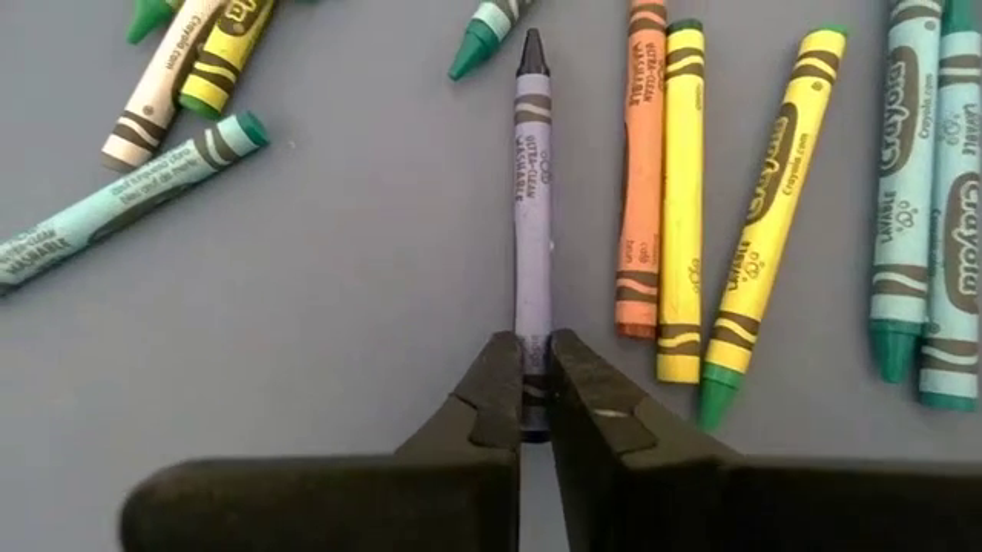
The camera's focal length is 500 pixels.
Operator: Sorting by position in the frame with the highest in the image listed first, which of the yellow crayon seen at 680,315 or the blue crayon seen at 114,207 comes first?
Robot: the blue crayon
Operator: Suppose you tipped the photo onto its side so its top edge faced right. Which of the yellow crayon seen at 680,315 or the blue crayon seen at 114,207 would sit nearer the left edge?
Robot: the yellow crayon
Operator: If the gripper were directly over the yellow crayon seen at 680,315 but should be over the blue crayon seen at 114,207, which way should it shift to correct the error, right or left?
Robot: left
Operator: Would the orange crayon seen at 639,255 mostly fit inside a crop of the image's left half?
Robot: no
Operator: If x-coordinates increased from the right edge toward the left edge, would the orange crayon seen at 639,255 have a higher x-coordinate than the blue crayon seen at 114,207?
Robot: no
